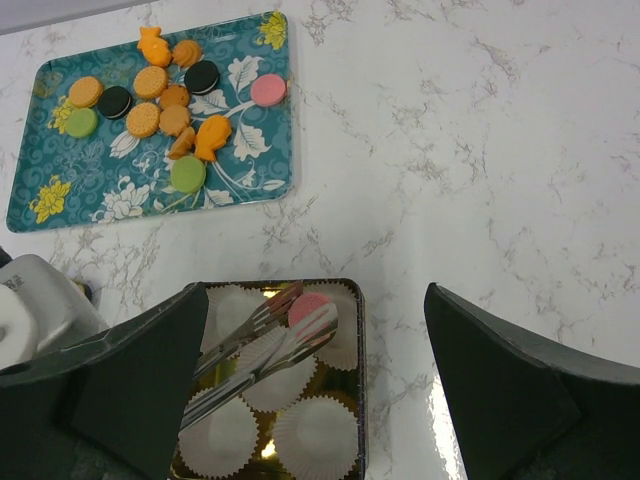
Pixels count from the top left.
lateral gap to the pink cookie at pixel (270, 87) (mm) = 53 left
the tray at pixel (105, 177) left/right from fingers (mm) = 265 left
tool tip to the tray at pixel (105, 177) along axis (mm) = 302
the orange cookie at pixel (143, 119) left or right of hand = left
